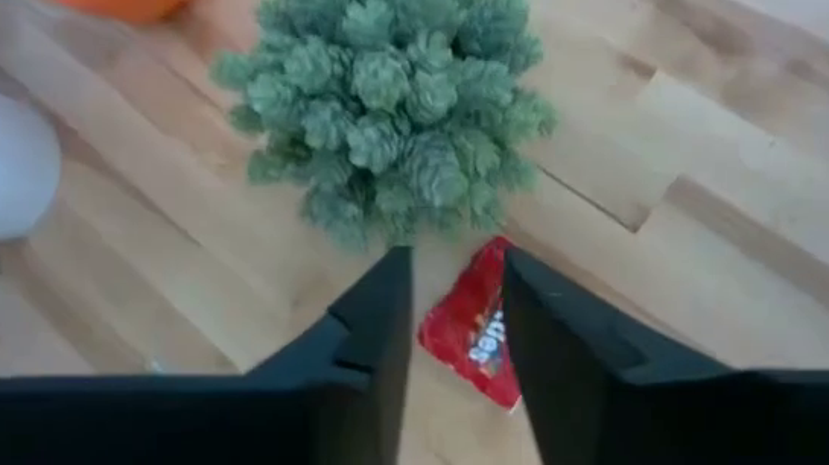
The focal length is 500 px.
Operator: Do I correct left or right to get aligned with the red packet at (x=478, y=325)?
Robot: right
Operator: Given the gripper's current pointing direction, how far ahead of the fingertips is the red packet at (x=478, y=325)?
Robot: 5.9 inches
